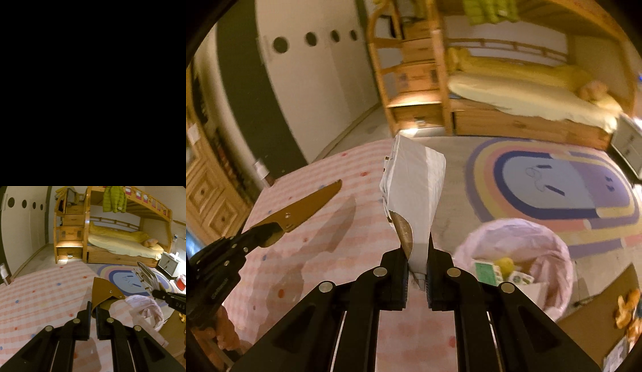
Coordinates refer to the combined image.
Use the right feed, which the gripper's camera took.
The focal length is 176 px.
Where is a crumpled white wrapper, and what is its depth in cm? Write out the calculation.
Pixel: (414, 186)
Opposite edges: (384, 208), (434, 216)
Span in pixels = √((434 - 384)² + (216 - 208)²) = 51 px
Actual span ≈ 3.2 cm
Depth = focal length · actual span / span in pixels = 176 · 3.2 / 51 = 11.0 cm
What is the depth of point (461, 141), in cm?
117.0
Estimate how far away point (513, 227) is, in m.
0.369
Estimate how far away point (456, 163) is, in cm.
100.2
